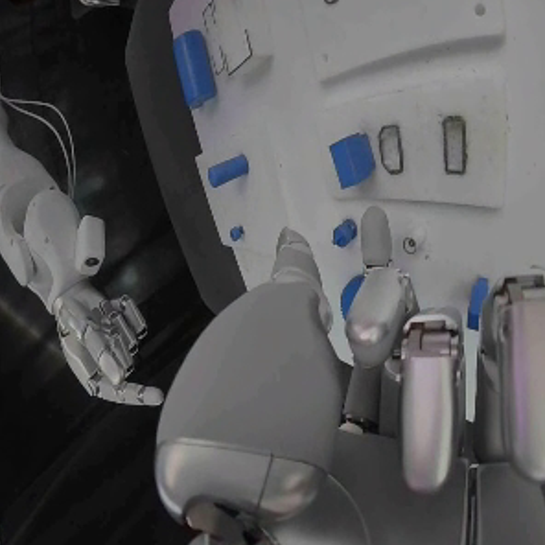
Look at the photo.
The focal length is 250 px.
can see the blue block: 1
point (x=544, y=240) to point (x=359, y=81) straight line (inches): 4.8
